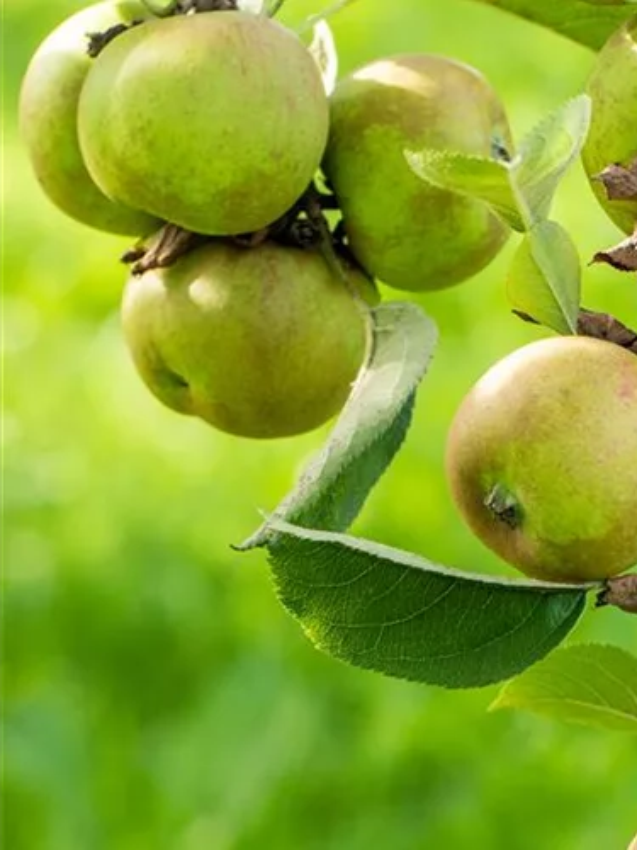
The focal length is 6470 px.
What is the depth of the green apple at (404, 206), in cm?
151.6
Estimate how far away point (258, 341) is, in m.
1.51
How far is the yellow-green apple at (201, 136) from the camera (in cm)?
147.5
